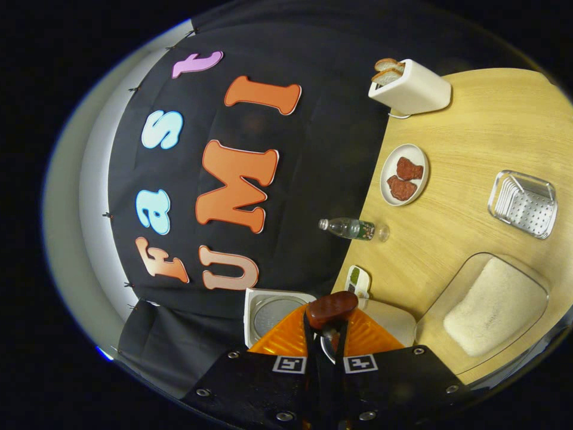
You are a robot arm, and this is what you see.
Relative to the camera, point (x=422, y=280) sits at a depth of thirty-five centimetres.
The estimated depth of point (x=320, y=208) from the camera is seventy-eight centimetres.
Measured from the camera, point (x=203, y=303) is ninety-seven centimetres away.
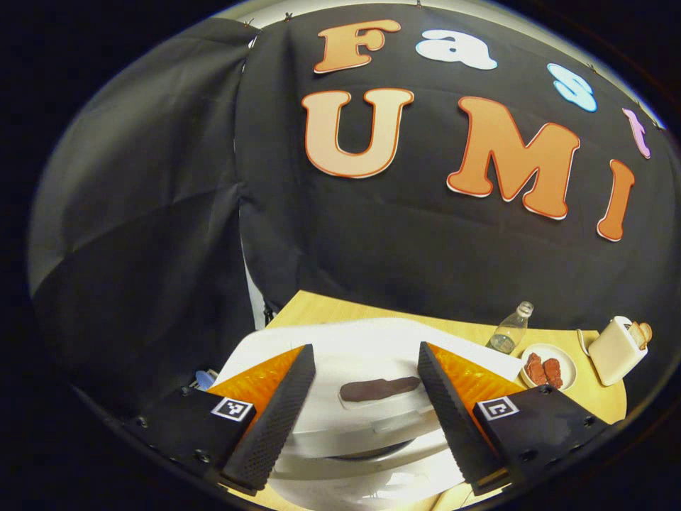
Relative to the camera, point (x=230, y=207) sits at a depth of seventy-two centimetres.
The estimated depth of point (x=535, y=238) from the camera is forty-two centimetres.
Measured from the camera, point (x=377, y=256) is sixty-three centimetres away.
